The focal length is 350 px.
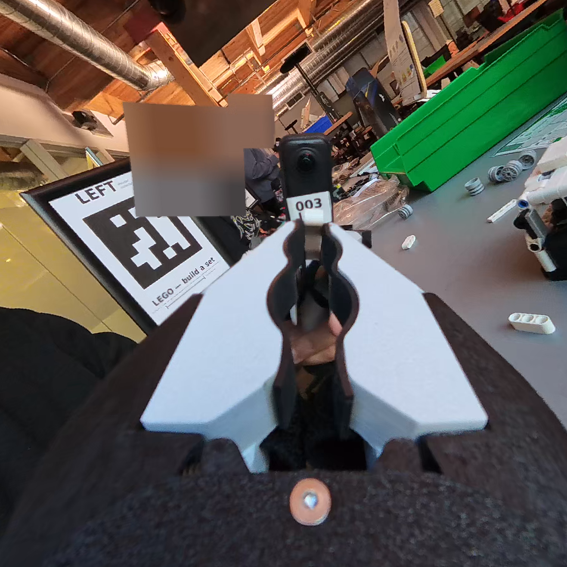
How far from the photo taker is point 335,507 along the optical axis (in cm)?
5.1

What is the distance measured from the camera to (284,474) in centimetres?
5.5

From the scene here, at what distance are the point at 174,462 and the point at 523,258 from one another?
0.902 ft

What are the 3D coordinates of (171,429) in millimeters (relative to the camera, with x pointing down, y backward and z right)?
(26, -67, -20)

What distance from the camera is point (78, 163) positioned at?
12.005ft

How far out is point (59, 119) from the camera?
3566 millimetres

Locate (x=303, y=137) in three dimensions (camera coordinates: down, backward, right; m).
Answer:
(-0.124, -0.283, 0.018)

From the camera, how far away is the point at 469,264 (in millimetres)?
289

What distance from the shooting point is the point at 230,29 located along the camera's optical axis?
3.66 m

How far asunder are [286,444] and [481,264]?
0.21 metres

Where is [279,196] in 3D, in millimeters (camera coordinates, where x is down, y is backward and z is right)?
(-580, -2248, -14)

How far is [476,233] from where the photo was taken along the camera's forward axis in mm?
321

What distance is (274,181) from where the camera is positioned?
6.941 feet

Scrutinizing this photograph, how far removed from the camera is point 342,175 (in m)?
1.55

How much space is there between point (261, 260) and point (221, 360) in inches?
1.57

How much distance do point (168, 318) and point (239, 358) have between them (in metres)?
0.02

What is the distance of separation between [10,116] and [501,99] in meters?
3.66
